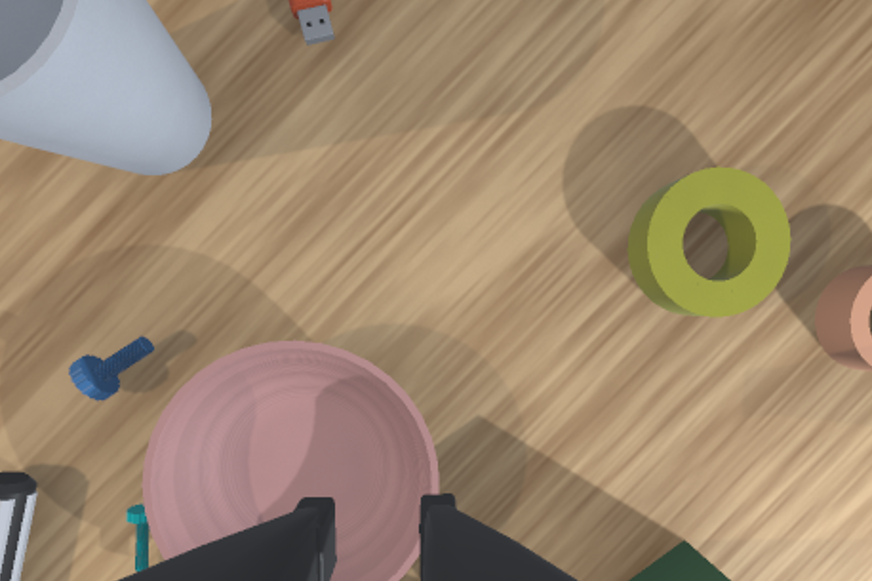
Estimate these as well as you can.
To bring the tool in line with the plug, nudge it left.
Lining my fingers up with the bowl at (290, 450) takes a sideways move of 4.9 centimetres left.
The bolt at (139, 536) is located 15.1 centimetres from the end effector's fingertips.
